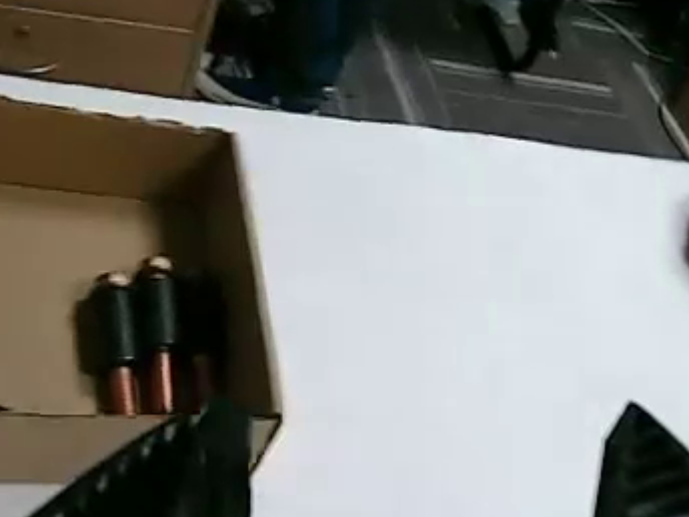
Query: How far does the camera sit from the cardboard box near <19, 447>?
(A) 55.5 centimeters
(B) 32.0 centimeters
Result: (B) 32.0 centimeters
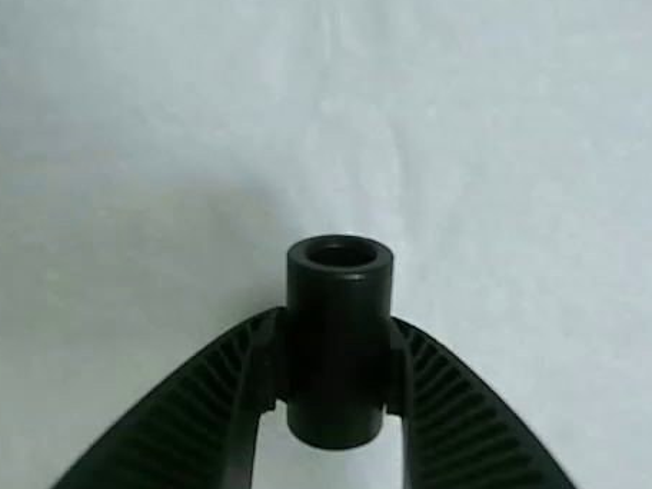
Query: How far does the camera sit from the spot at <478, 479>?
(A) 8.7 centimeters
(B) 4.1 centimeters
Result: (A) 8.7 centimeters
